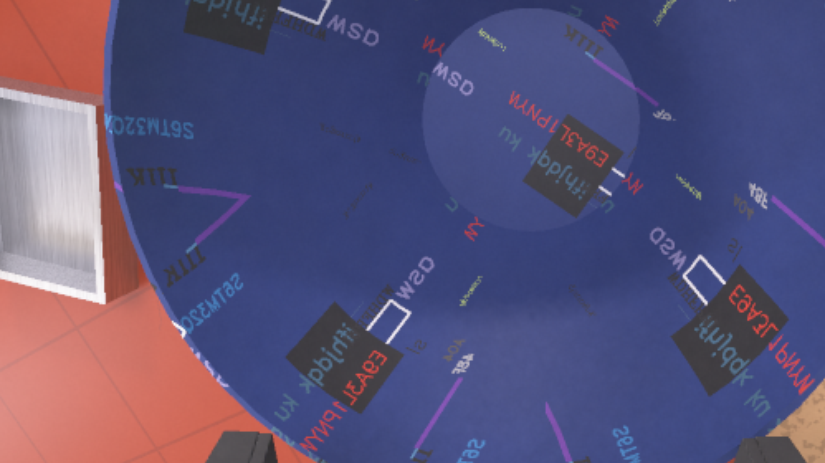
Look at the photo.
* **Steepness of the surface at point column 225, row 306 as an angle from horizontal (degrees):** 70
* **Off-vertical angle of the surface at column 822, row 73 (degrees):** 27
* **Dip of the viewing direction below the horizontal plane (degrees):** 66
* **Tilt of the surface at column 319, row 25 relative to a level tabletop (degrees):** 56
